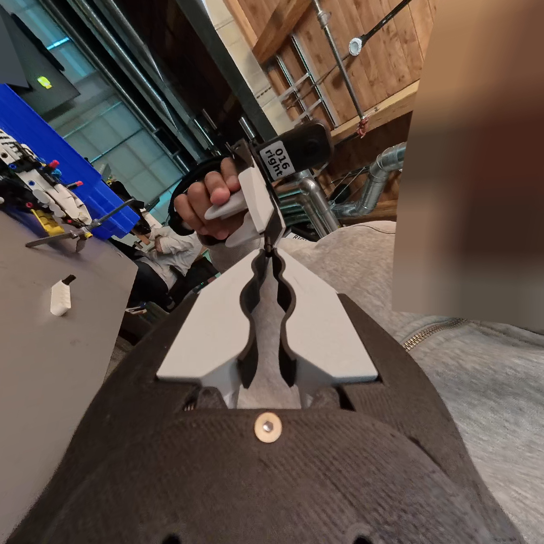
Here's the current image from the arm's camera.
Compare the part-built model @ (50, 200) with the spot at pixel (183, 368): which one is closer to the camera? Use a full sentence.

Weighing the part-built model @ (50, 200) against the spot at pixel (183, 368) for camera distance, the nearer is the spot at pixel (183, 368).

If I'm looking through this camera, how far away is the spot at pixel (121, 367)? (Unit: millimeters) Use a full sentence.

The spot at pixel (121, 367) appears at a camera distance of 66 mm.

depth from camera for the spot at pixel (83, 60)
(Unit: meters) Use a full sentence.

The spot at pixel (83, 60) appears at a camera distance of 4.904 m.

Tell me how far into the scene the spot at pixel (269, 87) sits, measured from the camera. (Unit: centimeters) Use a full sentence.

Measured from the camera, the spot at pixel (269, 87) is 254.0 cm away.

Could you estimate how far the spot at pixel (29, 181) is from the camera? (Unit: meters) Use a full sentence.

The spot at pixel (29, 181) has a depth from the camera of 0.237 m.

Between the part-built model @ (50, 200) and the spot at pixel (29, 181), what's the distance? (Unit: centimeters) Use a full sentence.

As the crow flies, the part-built model @ (50, 200) to the spot at pixel (29, 181) is 3.1 cm.

